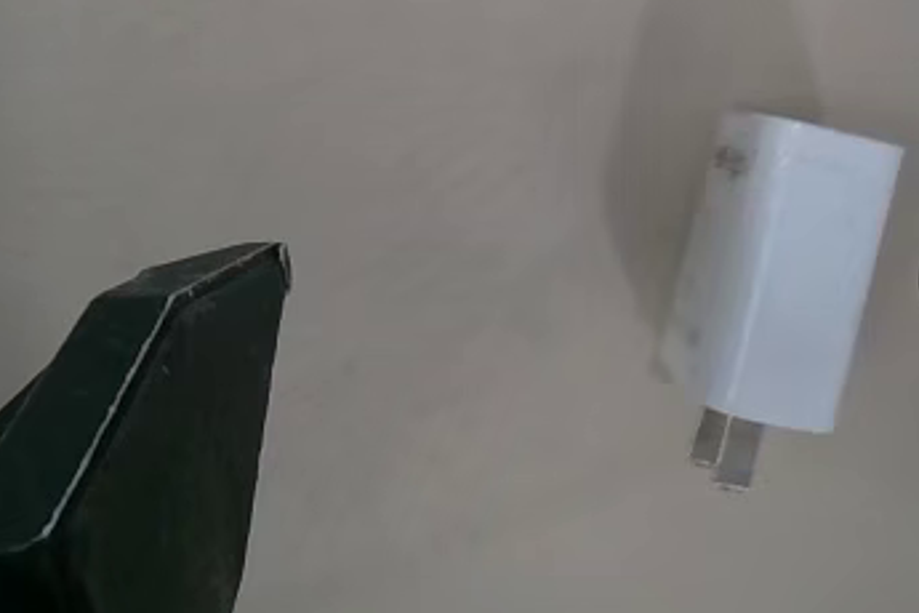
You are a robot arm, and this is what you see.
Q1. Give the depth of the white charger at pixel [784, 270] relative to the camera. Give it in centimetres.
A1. 16.9 centimetres

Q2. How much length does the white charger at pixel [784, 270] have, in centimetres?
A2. 6.3 centimetres

